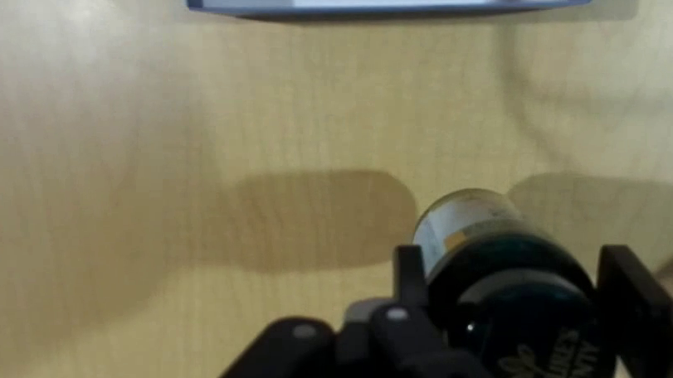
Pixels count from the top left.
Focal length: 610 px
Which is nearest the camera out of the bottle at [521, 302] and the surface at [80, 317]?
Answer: The bottle at [521, 302].
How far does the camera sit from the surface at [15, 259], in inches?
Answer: The camera is 13.5in from the surface at [15, 259].
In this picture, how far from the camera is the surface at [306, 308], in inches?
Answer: Close to 13.0in.
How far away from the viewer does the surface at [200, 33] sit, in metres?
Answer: Depth: 0.303m.
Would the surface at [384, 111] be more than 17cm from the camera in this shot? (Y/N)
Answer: Y
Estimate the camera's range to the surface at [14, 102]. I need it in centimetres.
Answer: About 32.2cm.
